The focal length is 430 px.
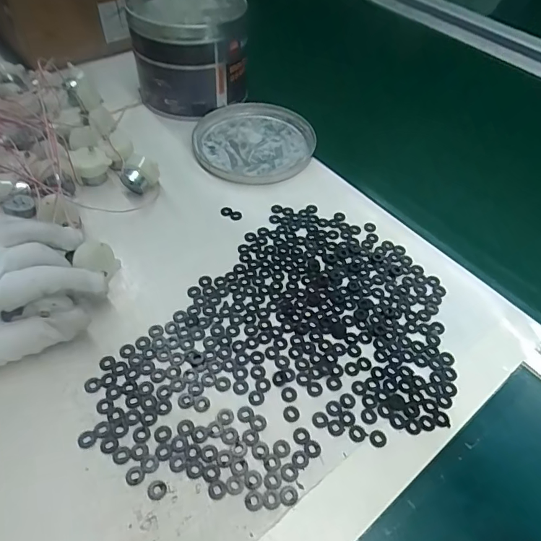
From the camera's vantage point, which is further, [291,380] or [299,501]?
[291,380]

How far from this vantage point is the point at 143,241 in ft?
1.253

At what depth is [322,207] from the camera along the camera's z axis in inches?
16.10

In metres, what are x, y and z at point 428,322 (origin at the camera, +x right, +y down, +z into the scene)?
(0.123, 0.041, 0.336)

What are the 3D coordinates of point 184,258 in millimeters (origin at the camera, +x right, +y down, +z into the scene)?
(-74, -10, 368)

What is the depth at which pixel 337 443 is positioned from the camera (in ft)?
0.901

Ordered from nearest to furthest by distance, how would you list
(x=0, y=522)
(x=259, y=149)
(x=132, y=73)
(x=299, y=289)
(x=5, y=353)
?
(x=0, y=522)
(x=5, y=353)
(x=299, y=289)
(x=259, y=149)
(x=132, y=73)

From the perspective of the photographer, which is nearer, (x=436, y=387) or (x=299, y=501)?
(x=299, y=501)

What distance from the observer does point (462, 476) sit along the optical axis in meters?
0.267

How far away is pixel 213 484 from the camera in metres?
0.255

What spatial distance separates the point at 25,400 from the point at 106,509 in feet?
0.296

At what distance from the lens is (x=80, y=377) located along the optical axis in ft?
0.960

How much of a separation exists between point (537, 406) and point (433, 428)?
80 mm

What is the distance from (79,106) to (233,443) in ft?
1.272

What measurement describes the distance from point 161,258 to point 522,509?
311 millimetres

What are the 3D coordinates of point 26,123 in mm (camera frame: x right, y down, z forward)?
(-224, -135, 394)

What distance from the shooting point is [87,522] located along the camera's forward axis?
239 mm

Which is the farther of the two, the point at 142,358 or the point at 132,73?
the point at 132,73

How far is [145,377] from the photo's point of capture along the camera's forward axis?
0.296m

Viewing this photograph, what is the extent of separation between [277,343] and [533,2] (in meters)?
1.844

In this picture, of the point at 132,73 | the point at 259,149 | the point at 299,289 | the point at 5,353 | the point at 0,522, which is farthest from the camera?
the point at 132,73

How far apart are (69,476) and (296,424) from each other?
0.139 meters

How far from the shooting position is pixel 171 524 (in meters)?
0.240
